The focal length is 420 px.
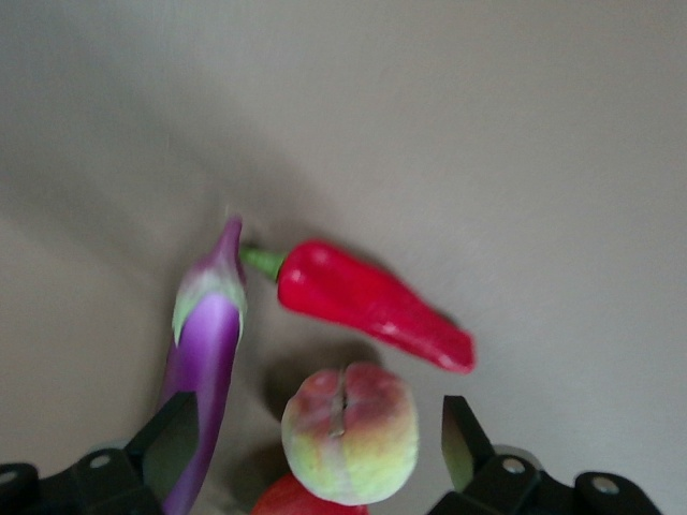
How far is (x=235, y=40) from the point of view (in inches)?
8.45

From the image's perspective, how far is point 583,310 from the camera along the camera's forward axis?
28.3 cm

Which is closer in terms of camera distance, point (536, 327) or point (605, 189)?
point (605, 189)

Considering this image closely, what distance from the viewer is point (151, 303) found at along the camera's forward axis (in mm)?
246

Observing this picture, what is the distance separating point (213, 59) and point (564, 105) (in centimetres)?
20.1

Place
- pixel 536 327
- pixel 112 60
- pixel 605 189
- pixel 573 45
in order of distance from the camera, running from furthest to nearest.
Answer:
pixel 536 327 → pixel 605 189 → pixel 573 45 → pixel 112 60

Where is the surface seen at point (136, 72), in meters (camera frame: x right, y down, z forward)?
(-0.109, -0.098, 0.213)

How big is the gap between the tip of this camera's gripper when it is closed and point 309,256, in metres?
0.090

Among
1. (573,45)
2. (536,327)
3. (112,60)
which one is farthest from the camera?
(536,327)

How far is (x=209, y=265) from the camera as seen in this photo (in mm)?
222

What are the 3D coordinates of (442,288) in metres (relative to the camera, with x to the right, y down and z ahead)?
(0.061, 0.017, 0.266)

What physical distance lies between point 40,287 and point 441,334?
0.236 m

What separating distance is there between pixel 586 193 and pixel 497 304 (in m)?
0.089

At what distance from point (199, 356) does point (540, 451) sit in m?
0.259

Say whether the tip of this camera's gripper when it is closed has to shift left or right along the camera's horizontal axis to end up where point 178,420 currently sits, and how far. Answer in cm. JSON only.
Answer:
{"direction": "left", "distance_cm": 4.4}

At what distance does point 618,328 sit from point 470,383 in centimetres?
11.2

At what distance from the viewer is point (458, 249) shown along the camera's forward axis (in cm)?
26.0

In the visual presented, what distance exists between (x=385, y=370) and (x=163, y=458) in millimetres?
162

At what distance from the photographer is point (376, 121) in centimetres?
23.4

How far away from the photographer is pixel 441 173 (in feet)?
0.807

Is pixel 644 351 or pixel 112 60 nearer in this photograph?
pixel 112 60

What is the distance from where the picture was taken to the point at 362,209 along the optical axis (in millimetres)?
247

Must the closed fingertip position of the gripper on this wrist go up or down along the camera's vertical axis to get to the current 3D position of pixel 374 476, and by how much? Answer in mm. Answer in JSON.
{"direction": "down", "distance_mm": 52}

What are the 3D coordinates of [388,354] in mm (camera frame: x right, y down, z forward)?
(27, 61, 275)

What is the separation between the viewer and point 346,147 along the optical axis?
0.236 m

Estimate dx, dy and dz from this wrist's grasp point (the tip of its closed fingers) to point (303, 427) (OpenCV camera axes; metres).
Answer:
(-0.014, 0.029, 0.065)

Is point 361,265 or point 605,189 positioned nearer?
point 361,265
